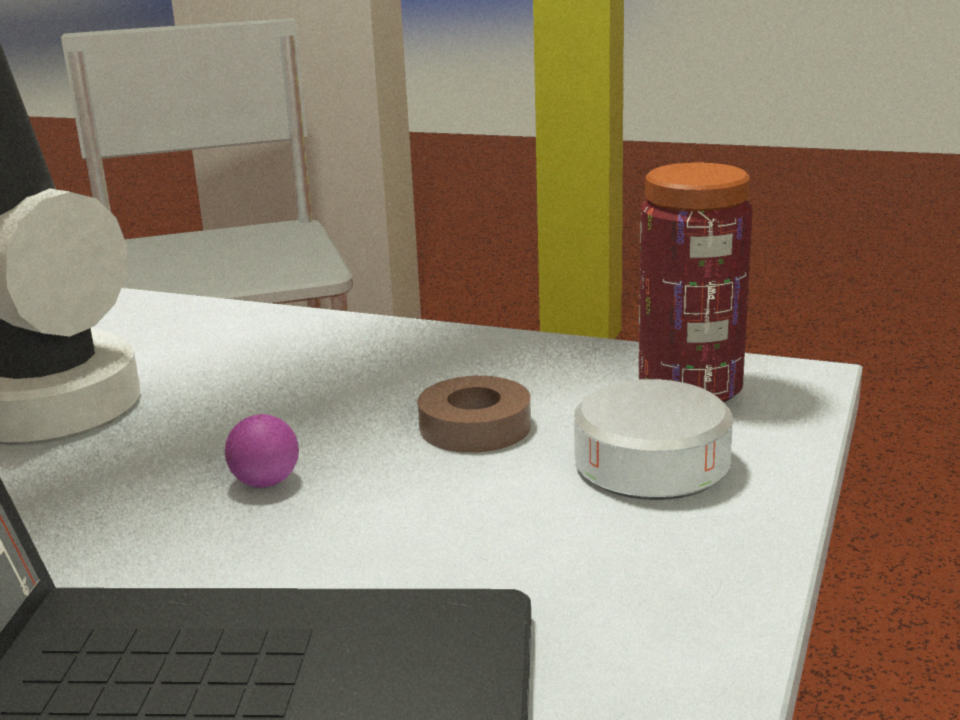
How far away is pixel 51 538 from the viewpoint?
58.5cm

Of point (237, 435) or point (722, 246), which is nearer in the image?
point (237, 435)

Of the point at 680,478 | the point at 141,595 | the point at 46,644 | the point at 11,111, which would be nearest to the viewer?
the point at 46,644

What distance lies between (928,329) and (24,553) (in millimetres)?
2688

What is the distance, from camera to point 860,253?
342.2cm

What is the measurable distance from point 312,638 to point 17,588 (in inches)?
5.21

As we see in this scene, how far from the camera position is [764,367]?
2.459 ft

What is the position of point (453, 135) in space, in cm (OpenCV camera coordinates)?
(-12.2, -103.6, 526.9)

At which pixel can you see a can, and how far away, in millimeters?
(653, 439), 583 millimeters

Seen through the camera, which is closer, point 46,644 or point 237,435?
point 46,644

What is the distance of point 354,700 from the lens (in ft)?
1.45

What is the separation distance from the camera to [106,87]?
2091 millimetres

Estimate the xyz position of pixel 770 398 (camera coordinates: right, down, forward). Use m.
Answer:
(0.179, 0.024, 0.705)

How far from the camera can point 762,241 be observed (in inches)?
140.63

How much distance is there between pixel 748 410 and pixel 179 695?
38.5cm

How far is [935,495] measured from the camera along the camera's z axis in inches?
82.48

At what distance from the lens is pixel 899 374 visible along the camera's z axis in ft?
8.53

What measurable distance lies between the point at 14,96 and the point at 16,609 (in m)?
0.30
